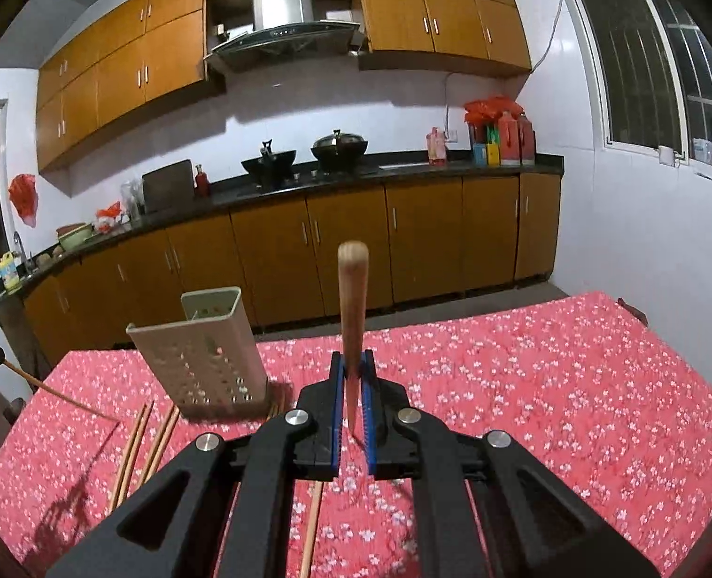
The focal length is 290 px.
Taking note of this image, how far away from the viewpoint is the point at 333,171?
148.8cm

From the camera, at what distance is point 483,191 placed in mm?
1364

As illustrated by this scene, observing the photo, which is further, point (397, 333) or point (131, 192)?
point (131, 192)

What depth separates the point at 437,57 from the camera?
124.7cm

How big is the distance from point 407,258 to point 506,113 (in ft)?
3.735

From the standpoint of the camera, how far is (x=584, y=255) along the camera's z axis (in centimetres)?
133.2

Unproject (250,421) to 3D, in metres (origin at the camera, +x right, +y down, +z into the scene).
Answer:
(-0.122, 0.154, 0.297)

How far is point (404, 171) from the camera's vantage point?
4.499ft

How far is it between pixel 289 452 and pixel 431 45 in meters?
1.838

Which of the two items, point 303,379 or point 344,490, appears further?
point 303,379

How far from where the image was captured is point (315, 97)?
5.024ft

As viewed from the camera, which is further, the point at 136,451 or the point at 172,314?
the point at 172,314

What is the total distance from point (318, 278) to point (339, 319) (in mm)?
270

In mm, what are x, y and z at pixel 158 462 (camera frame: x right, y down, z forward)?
(-224, 199, 228)

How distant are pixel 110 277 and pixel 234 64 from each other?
4.784ft

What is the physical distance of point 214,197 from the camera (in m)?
1.490

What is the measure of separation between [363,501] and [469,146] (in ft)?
6.978

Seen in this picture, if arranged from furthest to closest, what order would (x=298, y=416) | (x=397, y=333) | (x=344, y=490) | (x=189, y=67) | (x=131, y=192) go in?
(x=131, y=192) → (x=189, y=67) → (x=397, y=333) → (x=344, y=490) → (x=298, y=416)

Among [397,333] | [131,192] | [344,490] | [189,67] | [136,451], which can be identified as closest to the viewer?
[344,490]

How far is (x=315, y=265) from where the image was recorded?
142.4 centimetres

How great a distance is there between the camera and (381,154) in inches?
68.23

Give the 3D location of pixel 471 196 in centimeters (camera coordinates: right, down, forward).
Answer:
(60.0, -47.8, 137.1)

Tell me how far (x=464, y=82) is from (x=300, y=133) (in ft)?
4.007
